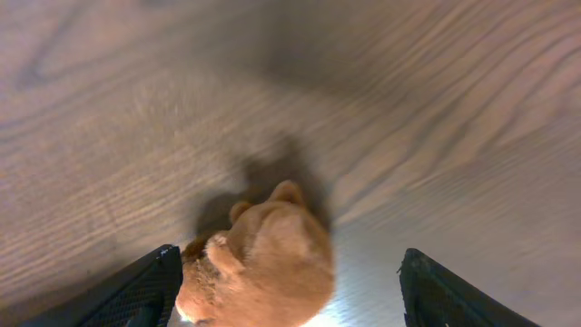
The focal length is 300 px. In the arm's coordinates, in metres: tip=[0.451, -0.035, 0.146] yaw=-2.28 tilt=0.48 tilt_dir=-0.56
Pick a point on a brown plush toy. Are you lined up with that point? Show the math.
Brown plush toy: pixel (259, 282)
Spot straight below the gripper: (299, 226)
Offset right in the picture: about -0.024 m
Offset up in the picture: about -0.032 m
Picture right, in the arm's axes = (cos(yaw), sin(yaw)) = (cos(-2.28), sin(-2.28)) = (-0.651, -0.759)
Picture up, in the arm's axes = (-sin(yaw), cos(yaw)) = (0.759, -0.651)
Move = offset right * picture right + offset up * picture up = -0.024 * (-0.651, -0.759) + (-0.032) * (0.759, -0.651) = (-0.009, 0.039) m
Target = tip + move = (0.451, -0.035) + (-0.009, 0.039) = (0.442, 0.004) m
Length of the move = sqrt((-0.009)^2 + 0.039^2) = 0.040 m
Lined up (within 0.02 m)? 0.040 >= 0.02, so no
